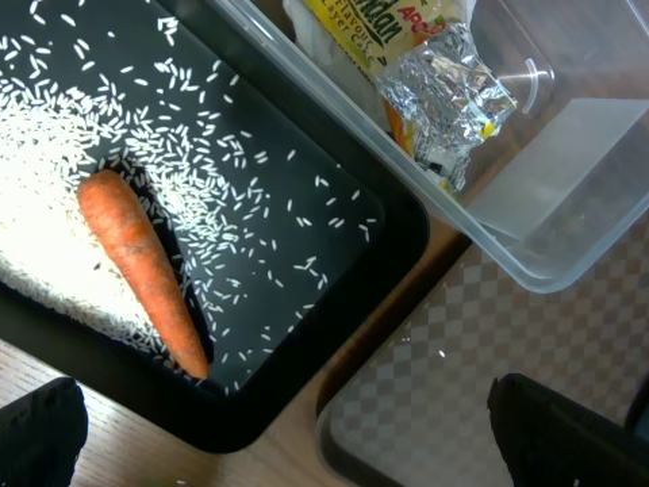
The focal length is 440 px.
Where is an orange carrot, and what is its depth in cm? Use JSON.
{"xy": [111, 209], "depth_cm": 21.8}
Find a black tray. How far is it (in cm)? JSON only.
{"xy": [219, 421], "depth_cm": 28.3}
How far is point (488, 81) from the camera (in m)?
0.221
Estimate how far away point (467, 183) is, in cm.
27.4
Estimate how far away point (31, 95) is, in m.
0.221
